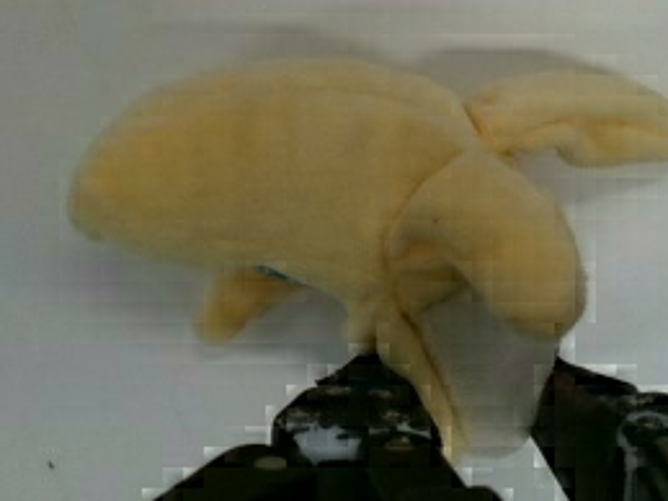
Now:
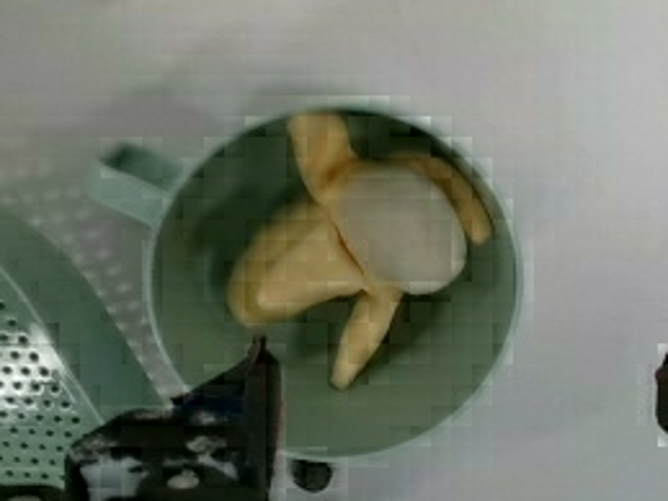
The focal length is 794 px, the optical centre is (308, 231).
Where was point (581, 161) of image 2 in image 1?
out of view
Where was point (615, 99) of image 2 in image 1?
out of view
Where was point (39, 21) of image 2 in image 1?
out of view
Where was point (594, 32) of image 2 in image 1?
out of view
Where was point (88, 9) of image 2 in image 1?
out of view
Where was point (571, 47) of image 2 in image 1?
out of view
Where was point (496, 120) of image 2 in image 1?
out of view
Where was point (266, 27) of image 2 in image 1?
out of view
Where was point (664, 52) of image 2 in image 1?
out of view
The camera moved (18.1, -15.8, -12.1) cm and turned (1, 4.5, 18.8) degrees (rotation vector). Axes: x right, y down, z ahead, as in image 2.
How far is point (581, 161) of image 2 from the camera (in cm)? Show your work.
In image 1: out of view, so can't triangulate
Depth by eye ≈ 33.6 cm
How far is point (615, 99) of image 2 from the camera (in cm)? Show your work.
In image 1: out of view, so can't triangulate
Depth by eye ≈ 34.0 cm
